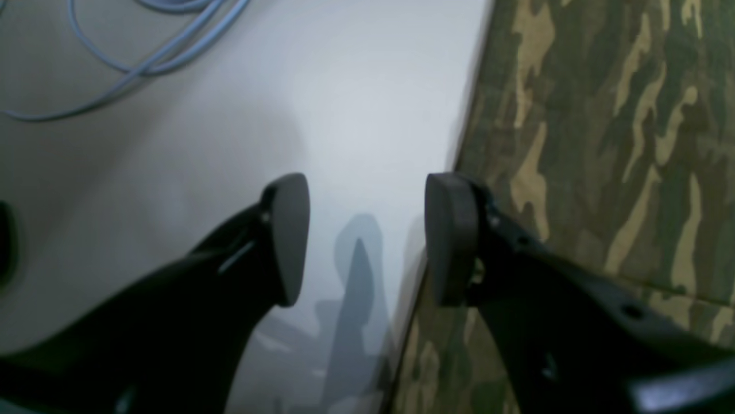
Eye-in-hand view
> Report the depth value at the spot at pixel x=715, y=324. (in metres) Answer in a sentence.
In camera coordinates, the spot at pixel x=715, y=324 has a depth of 0.150 metres.
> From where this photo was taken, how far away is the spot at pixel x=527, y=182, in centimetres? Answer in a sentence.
The spot at pixel x=527, y=182 is at a depth of 16.6 centimetres.
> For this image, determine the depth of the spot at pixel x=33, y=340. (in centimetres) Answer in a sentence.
The range from the camera to the spot at pixel x=33, y=340 is 20.7 centimetres.
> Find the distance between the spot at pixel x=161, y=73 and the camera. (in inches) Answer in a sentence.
The estimated depth of the spot at pixel x=161, y=73 from the camera is 8.0 inches.
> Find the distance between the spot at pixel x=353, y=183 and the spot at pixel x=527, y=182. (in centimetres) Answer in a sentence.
The direct distance between the spot at pixel x=353, y=183 and the spot at pixel x=527, y=182 works out to 9.5 centimetres.
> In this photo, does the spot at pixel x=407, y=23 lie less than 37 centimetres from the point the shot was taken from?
Yep.
